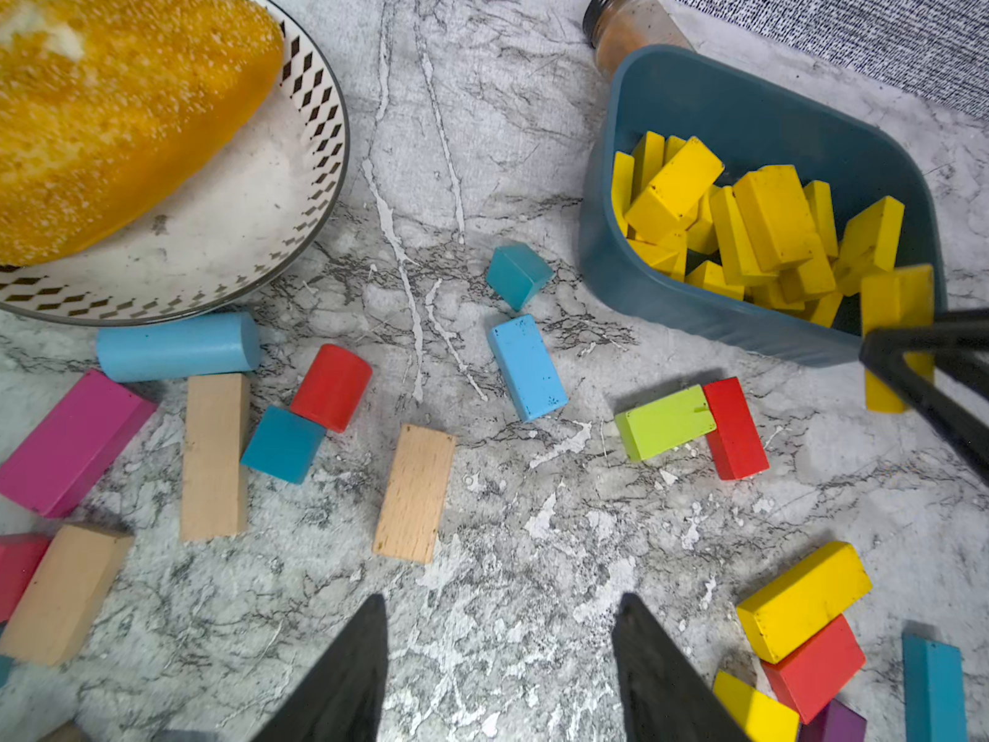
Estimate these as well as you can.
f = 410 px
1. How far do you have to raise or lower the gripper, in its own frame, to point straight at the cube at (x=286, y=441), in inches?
1.3 in down
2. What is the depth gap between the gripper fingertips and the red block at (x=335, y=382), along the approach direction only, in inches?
4.8 in
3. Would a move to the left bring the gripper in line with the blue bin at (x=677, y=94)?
no
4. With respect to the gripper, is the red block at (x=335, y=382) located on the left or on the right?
left
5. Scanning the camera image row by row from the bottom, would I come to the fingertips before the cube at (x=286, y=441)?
yes
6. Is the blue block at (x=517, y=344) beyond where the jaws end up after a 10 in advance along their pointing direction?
no
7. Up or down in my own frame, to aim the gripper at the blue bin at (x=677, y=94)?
up
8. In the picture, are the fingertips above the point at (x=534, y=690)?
yes
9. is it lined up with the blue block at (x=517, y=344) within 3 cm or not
yes
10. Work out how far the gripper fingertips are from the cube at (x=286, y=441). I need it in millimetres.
154 mm
